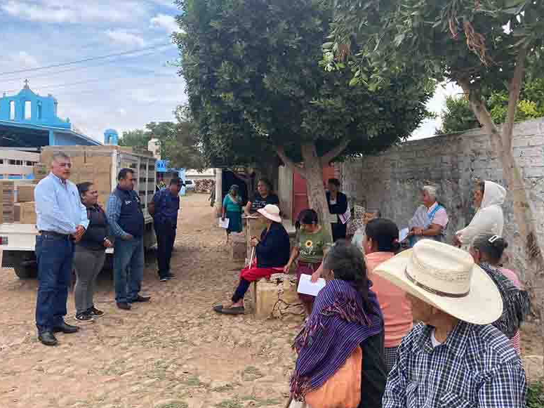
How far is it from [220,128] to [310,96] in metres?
1.31

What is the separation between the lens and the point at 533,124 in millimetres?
5010

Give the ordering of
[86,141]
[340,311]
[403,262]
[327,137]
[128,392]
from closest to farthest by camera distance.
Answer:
[403,262] < [340,311] < [128,392] < [327,137] < [86,141]

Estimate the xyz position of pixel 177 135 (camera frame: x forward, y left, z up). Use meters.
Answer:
(27.17, 5.25, 3.80)

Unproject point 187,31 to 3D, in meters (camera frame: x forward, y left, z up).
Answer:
(6.73, 1.18, 2.39)

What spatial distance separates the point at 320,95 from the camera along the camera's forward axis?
6.46 meters

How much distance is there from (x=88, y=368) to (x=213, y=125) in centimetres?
356

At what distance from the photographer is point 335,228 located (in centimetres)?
829

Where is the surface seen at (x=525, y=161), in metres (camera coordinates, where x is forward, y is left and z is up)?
(5.15, -2.62, 0.44)

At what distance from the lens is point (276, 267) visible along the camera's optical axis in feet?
19.9

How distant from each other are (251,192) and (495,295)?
54.6 feet

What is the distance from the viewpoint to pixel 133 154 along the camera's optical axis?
808cm

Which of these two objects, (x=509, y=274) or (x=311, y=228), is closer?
(x=509, y=274)

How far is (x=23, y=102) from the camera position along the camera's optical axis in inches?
979

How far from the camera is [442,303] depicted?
5.52ft

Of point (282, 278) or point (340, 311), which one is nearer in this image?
point (340, 311)

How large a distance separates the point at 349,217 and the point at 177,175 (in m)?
3.18

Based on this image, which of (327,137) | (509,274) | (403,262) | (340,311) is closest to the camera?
(403,262)

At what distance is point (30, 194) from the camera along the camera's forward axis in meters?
7.51

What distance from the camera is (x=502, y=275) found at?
2820 millimetres

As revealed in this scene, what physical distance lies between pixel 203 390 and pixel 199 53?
169 inches

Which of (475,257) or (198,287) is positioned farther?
(198,287)

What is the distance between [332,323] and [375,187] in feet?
23.6
